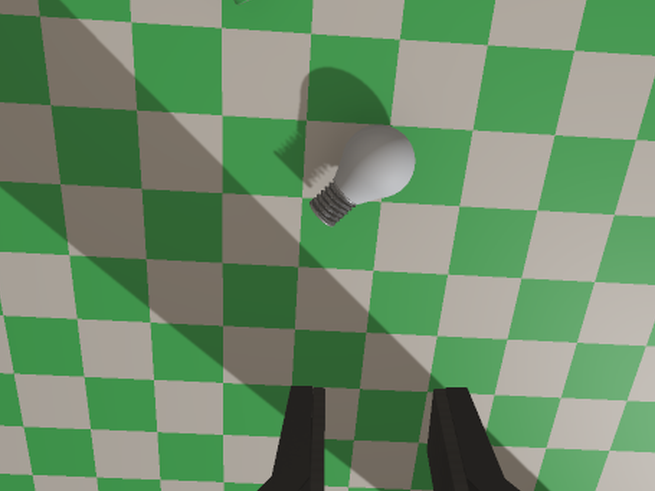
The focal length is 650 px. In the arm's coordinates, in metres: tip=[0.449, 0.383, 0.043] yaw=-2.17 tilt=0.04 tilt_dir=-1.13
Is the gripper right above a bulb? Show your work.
Bulb: at (366, 172)
Where the gripper would land: (350, 201)
Error right in the picture ≈ 0.004 m
Error up in the picture ≈ 0.014 m
Picture right, in the arm's axes = (cos(yaw), sin(yaw)) = (cos(-2.17), sin(-2.17)) = (-0.564, -0.826)
Picture up, in the arm's axes = (-sin(yaw), cos(yaw)) = (0.826, -0.564)
Move = error right · picture right + error up · picture up = 0.004 · (-0.564, -0.826) + 0.014 · (0.826, -0.564) = (0.009, -0.011) m
Target = tip + move = (0.449, 0.383) + (0.009, -0.011) = (0.458, 0.372) m
Length of the move = √(0.009² + (-0.011)²) = 0.014 m
Lined up (within 0.02 m)? 0.014 < 0.02, so yes
